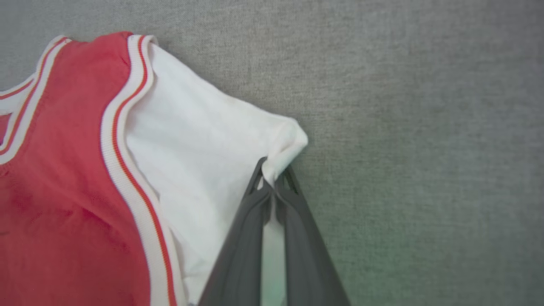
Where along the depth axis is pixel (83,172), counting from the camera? around 11.0 centimetres
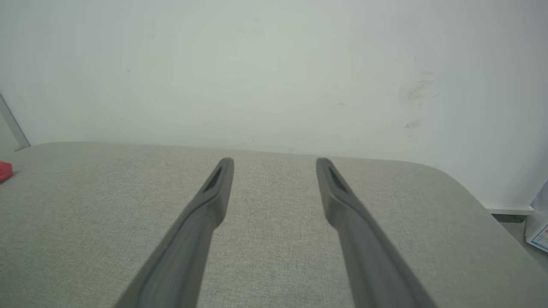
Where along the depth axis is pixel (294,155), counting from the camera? around 48.7 centimetres
